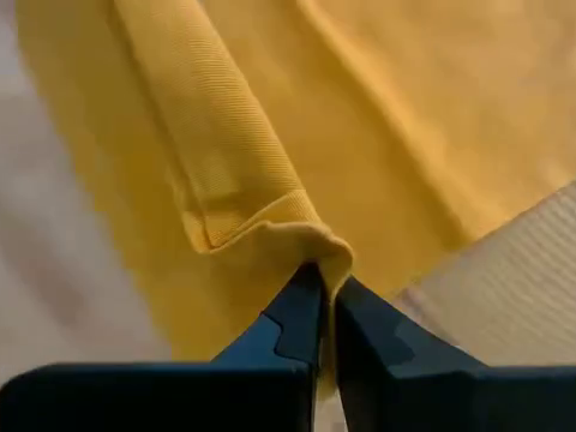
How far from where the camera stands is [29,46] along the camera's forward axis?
25.2 centimetres

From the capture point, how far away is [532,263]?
0.186 meters

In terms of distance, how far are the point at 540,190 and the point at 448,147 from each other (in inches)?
1.88

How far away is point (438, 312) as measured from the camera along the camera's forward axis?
0.634 ft

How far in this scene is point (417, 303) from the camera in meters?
0.195

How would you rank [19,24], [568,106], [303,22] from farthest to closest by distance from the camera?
[19,24], [303,22], [568,106]

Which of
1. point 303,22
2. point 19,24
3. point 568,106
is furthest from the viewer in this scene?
point 19,24

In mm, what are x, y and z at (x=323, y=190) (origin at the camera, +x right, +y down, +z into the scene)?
(18, -13, 201)

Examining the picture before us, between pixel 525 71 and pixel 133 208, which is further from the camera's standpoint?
pixel 133 208

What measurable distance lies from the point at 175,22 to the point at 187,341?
6.18 inches

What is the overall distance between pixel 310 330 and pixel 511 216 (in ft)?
0.526

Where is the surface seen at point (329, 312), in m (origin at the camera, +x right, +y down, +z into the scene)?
(0.009, 0.022, 0.089)

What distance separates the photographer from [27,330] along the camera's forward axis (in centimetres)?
23.9

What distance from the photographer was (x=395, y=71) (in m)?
0.205

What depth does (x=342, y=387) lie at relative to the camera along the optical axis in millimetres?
85

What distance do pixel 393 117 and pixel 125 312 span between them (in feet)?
0.610

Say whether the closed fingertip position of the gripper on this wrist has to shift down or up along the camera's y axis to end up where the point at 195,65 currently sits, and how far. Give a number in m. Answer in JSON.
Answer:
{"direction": "up", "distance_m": 0.083}

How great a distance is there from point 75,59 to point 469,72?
22.8 cm

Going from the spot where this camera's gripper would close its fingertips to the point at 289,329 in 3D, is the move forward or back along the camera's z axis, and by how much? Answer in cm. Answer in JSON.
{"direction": "back", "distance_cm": 4.1}

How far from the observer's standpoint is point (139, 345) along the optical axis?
0.223m

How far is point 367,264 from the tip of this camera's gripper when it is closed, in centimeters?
9.2

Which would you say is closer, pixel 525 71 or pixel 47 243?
pixel 525 71

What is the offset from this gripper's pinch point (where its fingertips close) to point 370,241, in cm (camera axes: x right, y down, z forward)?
(3.1, -0.6, 8.8)

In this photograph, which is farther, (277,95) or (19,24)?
(19,24)

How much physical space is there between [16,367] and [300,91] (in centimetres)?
24.1

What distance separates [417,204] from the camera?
19.6cm

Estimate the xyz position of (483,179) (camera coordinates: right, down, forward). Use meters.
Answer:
(0.096, -0.018, 0.191)
